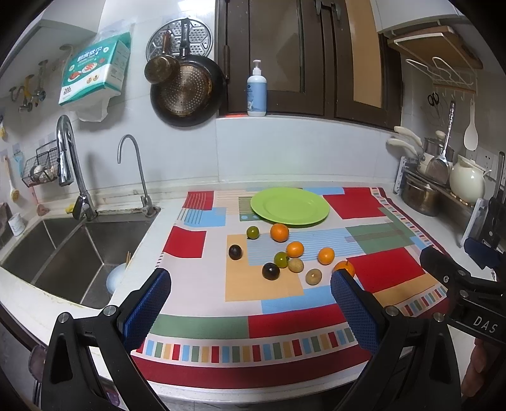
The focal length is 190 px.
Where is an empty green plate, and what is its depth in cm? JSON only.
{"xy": [289, 205], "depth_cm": 53.9}
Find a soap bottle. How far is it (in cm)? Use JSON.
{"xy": [256, 90], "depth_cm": 48.2}
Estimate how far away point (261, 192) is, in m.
0.580
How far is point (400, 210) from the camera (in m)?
0.530
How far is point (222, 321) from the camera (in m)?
0.245
